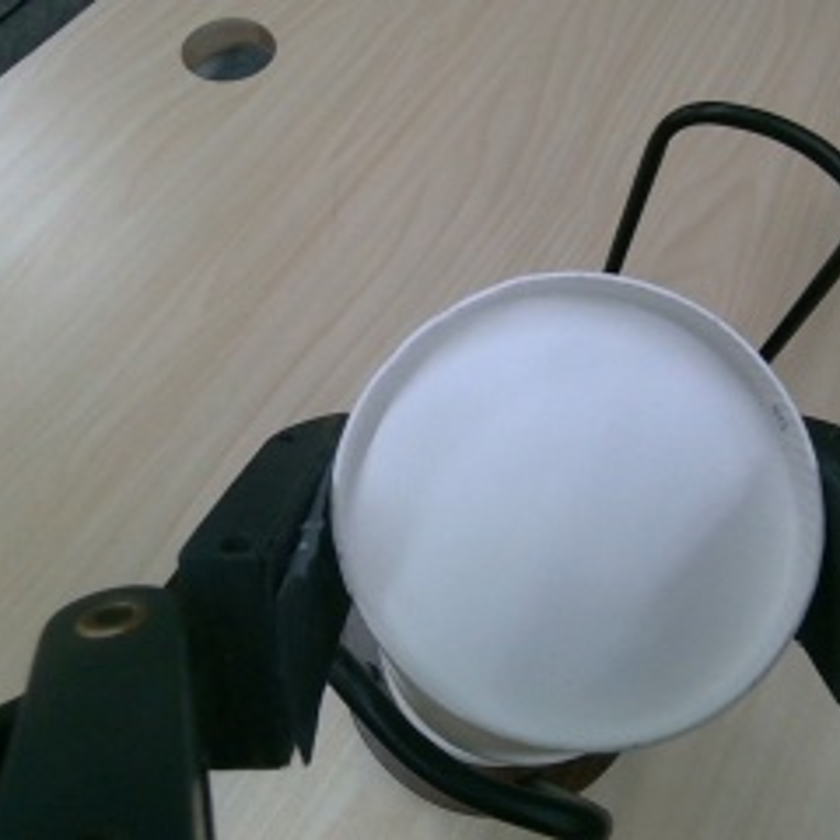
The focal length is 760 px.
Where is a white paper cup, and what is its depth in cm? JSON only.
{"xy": [575, 484], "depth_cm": 8.3}
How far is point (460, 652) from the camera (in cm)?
7.8
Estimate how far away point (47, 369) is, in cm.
31.4
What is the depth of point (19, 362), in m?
0.315
